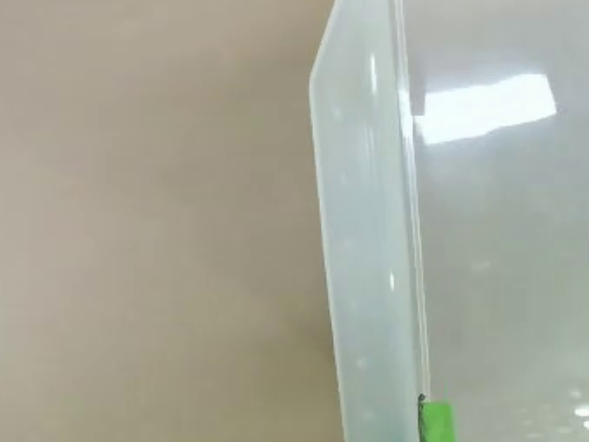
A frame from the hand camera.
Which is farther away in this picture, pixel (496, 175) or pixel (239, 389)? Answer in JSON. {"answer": "pixel (239, 389)"}
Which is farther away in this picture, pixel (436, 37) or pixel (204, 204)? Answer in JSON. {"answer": "pixel (204, 204)"}
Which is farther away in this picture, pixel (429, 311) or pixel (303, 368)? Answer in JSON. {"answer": "pixel (303, 368)"}
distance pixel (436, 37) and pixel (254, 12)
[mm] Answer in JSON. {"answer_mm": 62}
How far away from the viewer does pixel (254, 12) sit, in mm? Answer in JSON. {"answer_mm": 196}
